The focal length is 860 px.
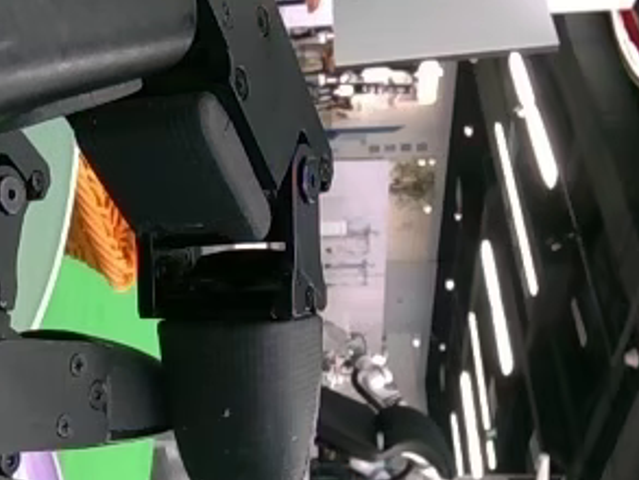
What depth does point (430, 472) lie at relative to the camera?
248.6cm

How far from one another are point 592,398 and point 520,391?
0.563m

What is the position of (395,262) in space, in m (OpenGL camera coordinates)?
(0.609, -0.196, -7.143)

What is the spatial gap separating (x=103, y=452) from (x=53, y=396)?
0.602 m

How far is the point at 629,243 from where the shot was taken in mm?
5916

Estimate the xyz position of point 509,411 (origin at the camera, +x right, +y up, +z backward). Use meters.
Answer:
(1.584, -1.453, -7.352)

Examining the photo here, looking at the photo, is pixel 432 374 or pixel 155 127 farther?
pixel 432 374

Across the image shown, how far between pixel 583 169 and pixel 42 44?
6994mm

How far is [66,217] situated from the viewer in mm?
340

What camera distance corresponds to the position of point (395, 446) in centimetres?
222.0

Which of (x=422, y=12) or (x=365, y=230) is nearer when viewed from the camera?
(x=422, y=12)

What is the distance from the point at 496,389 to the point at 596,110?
245.5cm

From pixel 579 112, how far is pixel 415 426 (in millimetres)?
4801

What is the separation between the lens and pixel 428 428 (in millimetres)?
2272

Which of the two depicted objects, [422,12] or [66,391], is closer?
[66,391]

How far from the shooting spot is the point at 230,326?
0.432 ft

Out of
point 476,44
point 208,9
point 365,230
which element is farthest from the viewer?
point 365,230

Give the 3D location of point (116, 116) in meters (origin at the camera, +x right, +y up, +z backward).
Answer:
(-0.027, 0.017, -0.113)

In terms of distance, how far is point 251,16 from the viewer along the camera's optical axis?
0.124 m

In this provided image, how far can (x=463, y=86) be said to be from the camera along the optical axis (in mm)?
7046

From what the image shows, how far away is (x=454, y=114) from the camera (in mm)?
7069

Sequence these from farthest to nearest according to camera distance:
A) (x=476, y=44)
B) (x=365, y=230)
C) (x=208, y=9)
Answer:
1. (x=365, y=230)
2. (x=476, y=44)
3. (x=208, y=9)

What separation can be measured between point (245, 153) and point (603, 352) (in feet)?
22.990
